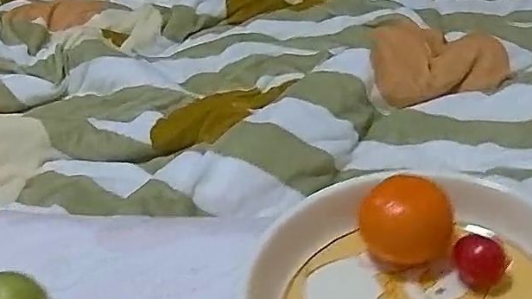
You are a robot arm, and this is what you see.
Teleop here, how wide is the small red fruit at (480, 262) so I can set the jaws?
Roughly 33 millimeters.
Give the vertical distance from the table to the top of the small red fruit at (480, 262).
Roughly 29 millimeters.
